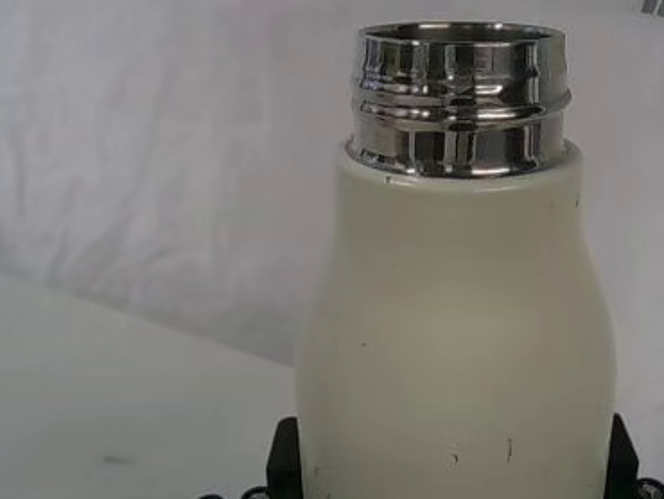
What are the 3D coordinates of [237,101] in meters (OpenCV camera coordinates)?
(-0.075, -0.121, 0.582)

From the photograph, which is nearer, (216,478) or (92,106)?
(216,478)

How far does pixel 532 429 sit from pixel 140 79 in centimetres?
54.7

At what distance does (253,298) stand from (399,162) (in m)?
0.499

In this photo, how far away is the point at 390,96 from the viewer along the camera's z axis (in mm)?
122

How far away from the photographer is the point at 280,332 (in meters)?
0.612

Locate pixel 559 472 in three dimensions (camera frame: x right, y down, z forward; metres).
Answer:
(0.044, 0.044, 0.136)

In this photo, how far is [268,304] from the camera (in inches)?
24.05

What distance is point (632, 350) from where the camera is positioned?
51.2 cm

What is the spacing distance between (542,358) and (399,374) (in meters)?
0.027

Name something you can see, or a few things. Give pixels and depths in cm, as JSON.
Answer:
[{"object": "thermos", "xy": [454, 361], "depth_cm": 12.6}]

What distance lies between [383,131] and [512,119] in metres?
0.023

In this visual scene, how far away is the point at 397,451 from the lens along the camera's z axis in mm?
133

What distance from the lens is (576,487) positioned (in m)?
0.139

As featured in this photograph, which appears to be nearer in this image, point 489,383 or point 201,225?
point 489,383

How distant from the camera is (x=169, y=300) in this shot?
2.110 feet

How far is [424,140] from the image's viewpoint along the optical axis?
0.120m

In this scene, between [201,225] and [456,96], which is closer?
[456,96]
